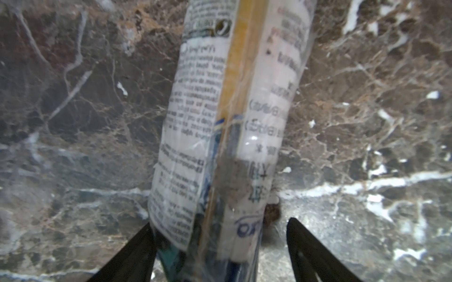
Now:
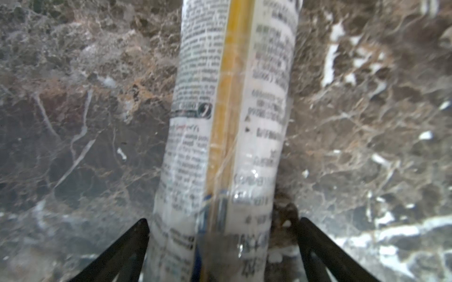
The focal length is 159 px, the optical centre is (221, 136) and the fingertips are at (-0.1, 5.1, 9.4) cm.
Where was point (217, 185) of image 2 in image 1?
[231, 109]
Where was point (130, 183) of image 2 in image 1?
[132, 121]
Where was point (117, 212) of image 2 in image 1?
[117, 149]
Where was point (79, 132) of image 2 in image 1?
[73, 61]
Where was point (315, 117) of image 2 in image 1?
[330, 66]
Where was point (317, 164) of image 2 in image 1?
[325, 115]
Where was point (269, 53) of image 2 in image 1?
out of view
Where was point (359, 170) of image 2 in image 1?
[363, 124]
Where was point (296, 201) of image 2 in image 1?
[299, 149]
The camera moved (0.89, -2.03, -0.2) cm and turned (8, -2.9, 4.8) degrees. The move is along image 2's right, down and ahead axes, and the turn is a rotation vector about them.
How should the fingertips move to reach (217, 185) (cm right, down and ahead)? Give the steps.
Match in image 1: (231, 109)
Lens distortion: small, but non-square pixels can throw off triangulation
Depth ≈ 7.1 cm
Right of the camera = (x - centre x) · depth / focal length = (217 - 221) · 7.1 / 159 = -0.2 cm
Down from the camera = (y - centre y) · depth / focal length = (185 - 136) · 7.1 / 159 = 2.2 cm
Offset = (right, down, depth) - fingertips = (-0.2, 2.2, 7.1) - (-0.1, 5.1, 9.4) = (-0.1, -2.9, -2.3) cm
If I closed now, would that point be between the fingertips? no
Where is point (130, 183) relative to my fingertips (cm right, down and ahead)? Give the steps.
Match in image 1: (132, 121)
Lens distortion: small, but non-square pixels can throw off triangulation
Depth ≈ 10.9 cm
Right of the camera ≈ -6.2 cm
Down from the camera ≈ 3.0 cm
Offset = (right, down, depth) - fingertips = (-6.2, 3.0, 10.9) - (-0.1, 5.1, 9.4) = (-6.1, -2.1, 1.5) cm
If I closed now, would that point be between the fingertips? no
